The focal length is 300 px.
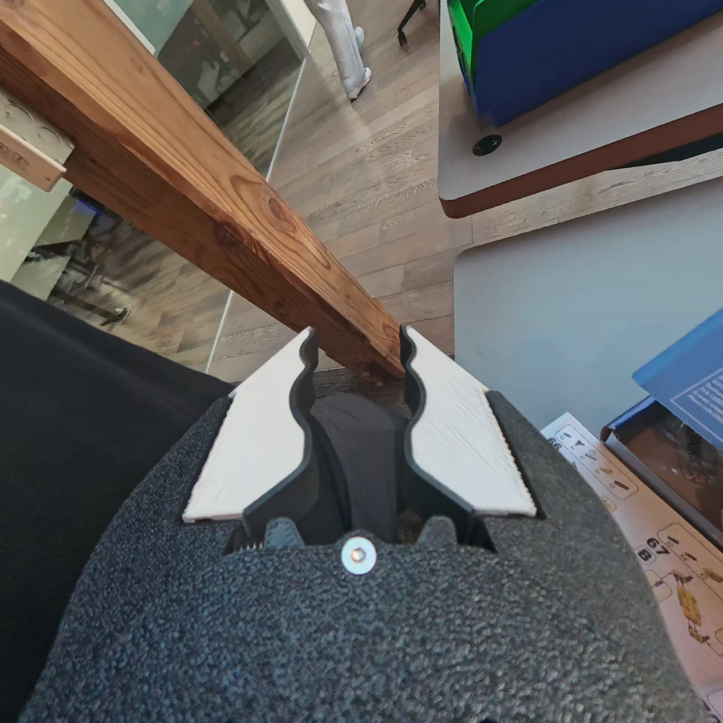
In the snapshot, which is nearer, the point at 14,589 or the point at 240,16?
the point at 14,589

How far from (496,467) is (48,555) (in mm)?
191

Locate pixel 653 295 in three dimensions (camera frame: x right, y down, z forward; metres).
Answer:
(0.295, -0.066, 0.306)

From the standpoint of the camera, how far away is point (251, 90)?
387.8cm

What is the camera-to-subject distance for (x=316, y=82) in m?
2.945

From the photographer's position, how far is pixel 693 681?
0.676 feet

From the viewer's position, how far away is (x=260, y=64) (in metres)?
3.892

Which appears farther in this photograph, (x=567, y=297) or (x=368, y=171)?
(x=368, y=171)

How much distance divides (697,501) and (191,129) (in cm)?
77.6

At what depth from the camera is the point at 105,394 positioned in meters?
0.193

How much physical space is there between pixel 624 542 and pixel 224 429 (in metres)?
0.091

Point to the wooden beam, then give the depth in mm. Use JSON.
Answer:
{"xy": [188, 172], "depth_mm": 491}

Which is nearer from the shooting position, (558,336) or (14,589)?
(14,589)

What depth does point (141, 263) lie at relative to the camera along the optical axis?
3.701 m

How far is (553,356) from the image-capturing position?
0.333 m

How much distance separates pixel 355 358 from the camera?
3.399 ft

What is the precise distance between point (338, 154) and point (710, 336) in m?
2.521

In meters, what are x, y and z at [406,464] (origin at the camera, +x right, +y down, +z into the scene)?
(0.011, 0.025, 0.075)
